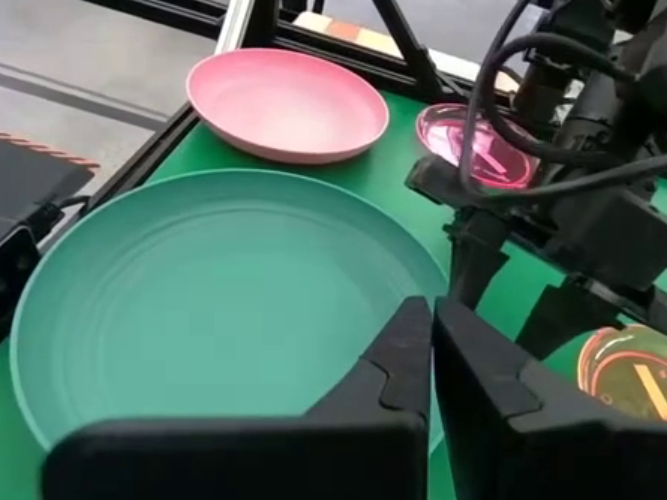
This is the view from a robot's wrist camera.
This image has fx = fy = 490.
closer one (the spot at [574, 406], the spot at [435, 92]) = spot at [574, 406]
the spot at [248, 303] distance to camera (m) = 0.332
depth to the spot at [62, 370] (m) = 0.276
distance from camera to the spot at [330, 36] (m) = 0.648
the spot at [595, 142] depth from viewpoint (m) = 0.236
